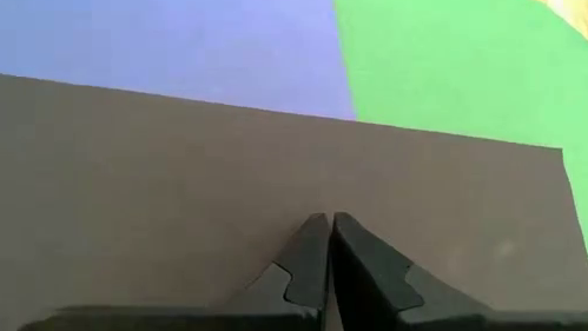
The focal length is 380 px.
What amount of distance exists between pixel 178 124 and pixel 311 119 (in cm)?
3.8

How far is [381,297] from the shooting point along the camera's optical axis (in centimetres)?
6.3

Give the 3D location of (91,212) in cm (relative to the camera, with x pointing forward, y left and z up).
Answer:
(9.2, 5.0, -1.2)

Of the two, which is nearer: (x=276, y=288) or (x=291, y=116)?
(x=276, y=288)

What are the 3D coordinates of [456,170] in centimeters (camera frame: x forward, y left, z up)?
(12.3, -5.2, -0.2)

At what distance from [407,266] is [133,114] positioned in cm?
7.8

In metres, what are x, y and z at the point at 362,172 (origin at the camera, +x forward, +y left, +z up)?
(0.114, -0.020, -0.002)

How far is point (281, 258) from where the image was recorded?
7.6cm

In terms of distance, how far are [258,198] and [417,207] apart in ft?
0.158

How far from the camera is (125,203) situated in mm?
94

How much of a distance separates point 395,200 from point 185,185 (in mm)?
60

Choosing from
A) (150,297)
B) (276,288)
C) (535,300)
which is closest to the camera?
(276,288)

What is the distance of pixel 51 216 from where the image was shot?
0.292 feet

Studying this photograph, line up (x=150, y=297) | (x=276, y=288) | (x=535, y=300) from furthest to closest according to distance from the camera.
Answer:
(x=535, y=300) > (x=150, y=297) > (x=276, y=288)

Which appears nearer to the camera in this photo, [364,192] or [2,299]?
[2,299]

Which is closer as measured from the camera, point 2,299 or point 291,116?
point 2,299

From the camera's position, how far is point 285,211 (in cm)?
10.5

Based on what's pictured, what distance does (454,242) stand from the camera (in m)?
0.115

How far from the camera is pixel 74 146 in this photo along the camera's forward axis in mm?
95

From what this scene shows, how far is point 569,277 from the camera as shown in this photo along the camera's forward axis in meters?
0.124

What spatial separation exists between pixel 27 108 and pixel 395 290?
97 millimetres

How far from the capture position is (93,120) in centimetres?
9.8
